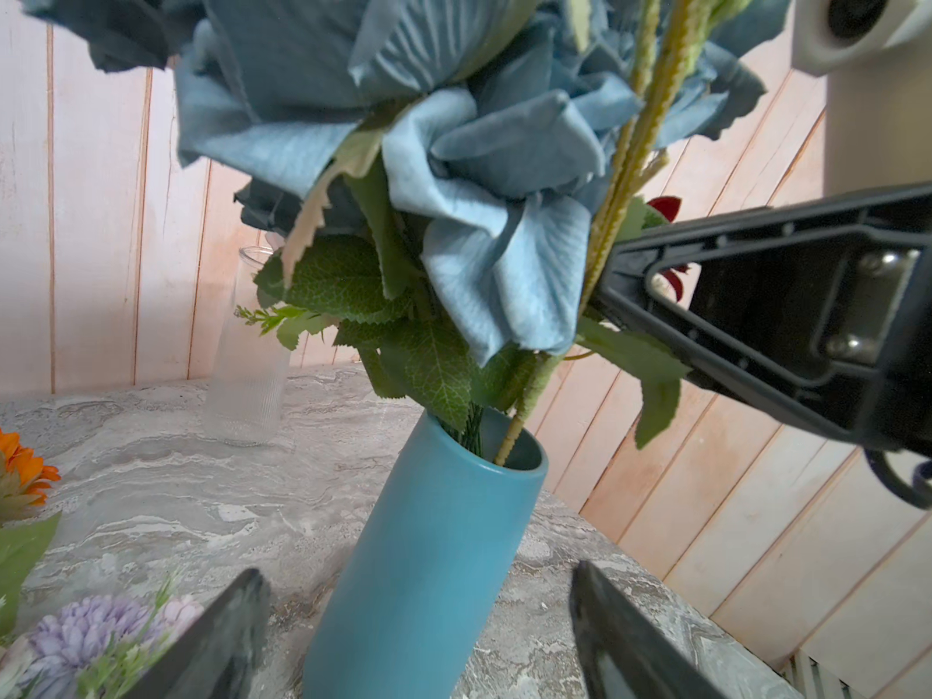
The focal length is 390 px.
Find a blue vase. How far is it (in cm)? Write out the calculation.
Position in the image: (406, 615)
Endpoints: (358, 540), (494, 600)
Apparent size = √((494 − 358)² + (600 − 540)²) = 149 px
Actual size ≈ 7.6 cm
Distance = focal length × actual size ÷ apparent size = 390 × 7.6 ÷ 149 = 19.9 cm
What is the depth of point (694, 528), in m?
0.56
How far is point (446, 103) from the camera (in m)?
0.08
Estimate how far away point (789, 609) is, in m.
0.50
